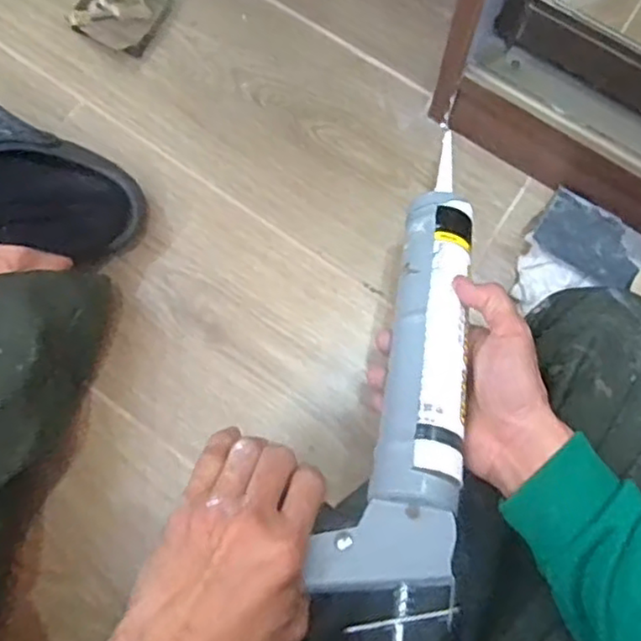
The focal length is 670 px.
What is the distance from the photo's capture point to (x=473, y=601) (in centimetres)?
48.7

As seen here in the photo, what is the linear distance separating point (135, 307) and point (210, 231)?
0.094 m

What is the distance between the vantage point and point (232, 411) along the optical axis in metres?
0.593

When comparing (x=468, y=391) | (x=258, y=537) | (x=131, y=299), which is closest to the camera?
(x=258, y=537)

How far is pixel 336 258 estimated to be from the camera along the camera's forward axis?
2.018ft

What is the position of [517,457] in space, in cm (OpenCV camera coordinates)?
(11.9, 7.8, 41.6)

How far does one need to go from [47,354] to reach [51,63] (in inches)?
13.10

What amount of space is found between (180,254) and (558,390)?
346mm

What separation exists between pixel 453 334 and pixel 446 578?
144 mm

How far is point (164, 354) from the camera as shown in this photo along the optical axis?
60.2 cm

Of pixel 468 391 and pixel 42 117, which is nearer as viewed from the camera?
pixel 468 391

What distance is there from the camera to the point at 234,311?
1.993ft

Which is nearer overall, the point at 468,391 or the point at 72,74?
the point at 468,391

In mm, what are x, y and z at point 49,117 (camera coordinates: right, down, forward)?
(-265, -202, 646)

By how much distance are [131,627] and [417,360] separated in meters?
0.211

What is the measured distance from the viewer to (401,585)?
1.302ft

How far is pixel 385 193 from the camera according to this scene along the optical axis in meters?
0.624

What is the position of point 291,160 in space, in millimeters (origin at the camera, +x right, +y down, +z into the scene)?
(-28, -159, 637)

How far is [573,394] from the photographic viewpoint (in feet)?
1.527

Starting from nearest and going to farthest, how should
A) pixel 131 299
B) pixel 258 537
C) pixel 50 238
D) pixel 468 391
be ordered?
pixel 258 537 → pixel 468 391 → pixel 50 238 → pixel 131 299

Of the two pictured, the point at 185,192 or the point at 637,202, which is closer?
the point at 637,202

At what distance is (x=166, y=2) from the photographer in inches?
25.56

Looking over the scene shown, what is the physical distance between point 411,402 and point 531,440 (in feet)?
0.244
